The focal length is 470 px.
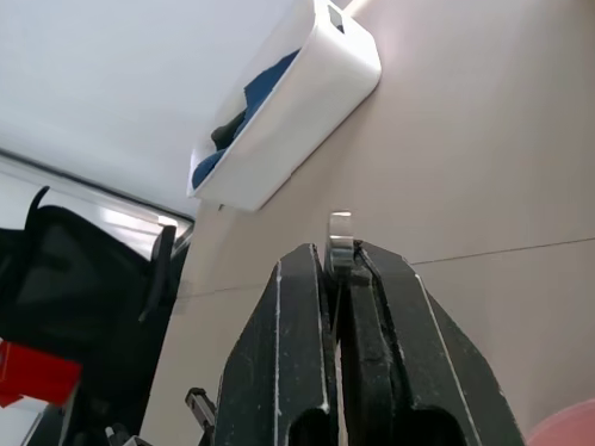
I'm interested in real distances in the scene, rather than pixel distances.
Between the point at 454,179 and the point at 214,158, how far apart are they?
0.865ft

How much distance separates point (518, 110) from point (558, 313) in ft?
0.436

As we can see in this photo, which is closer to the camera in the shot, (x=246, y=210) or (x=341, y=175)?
(x=341, y=175)

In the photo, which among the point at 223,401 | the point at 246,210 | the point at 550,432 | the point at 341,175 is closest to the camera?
the point at 223,401

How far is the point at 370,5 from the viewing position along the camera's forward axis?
51.6 centimetres

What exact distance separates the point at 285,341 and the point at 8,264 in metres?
1.204

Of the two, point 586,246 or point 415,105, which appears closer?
point 586,246

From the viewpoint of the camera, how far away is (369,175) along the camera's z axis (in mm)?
413

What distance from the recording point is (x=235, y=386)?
2.41 inches

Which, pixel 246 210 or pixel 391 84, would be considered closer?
pixel 391 84

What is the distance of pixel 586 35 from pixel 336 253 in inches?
10.97

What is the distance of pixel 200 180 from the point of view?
1.731 feet

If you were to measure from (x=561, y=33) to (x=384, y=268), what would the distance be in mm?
287

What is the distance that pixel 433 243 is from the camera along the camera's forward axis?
0.321 meters

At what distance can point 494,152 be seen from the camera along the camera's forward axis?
304mm

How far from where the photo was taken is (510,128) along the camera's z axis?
299 millimetres

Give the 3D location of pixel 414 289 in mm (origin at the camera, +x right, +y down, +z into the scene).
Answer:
(18, 10, 73)

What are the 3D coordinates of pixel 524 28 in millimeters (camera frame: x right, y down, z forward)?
(152, -131, 318)

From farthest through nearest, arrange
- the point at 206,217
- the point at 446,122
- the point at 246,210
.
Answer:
the point at 206,217 → the point at 246,210 → the point at 446,122

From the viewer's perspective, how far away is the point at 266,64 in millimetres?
503

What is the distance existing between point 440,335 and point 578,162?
0.234 m

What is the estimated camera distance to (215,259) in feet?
2.156

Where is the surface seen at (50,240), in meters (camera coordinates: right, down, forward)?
(-0.566, 0.040, 1.058)
